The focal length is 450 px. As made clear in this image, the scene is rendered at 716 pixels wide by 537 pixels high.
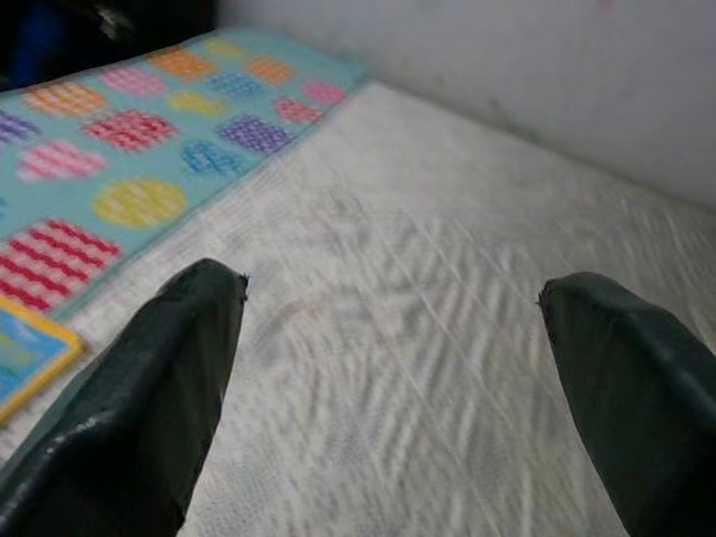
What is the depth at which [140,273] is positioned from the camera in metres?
0.610

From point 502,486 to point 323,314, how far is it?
0.297 metres

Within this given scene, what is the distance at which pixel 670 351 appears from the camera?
0.217ft

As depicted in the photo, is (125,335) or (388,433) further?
(388,433)

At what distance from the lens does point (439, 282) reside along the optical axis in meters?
0.738

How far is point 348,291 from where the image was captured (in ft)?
2.212

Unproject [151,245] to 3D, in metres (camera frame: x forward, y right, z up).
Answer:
(0.652, -0.292, 0.029)

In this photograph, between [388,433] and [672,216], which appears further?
[672,216]

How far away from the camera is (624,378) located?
0.072m

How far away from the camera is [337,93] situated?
3.984ft

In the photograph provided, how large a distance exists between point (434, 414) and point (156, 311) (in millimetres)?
523

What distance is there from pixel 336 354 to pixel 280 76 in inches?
34.88

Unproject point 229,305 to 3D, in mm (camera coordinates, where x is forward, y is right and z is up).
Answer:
(89, -25, -8)

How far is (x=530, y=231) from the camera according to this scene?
0.933 m

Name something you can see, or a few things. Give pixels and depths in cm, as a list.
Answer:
- book [28, 350]: 48.7 cm

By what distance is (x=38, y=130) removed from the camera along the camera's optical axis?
0.797 m

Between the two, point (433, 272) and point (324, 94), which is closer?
point (433, 272)

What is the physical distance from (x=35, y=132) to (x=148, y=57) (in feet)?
1.345
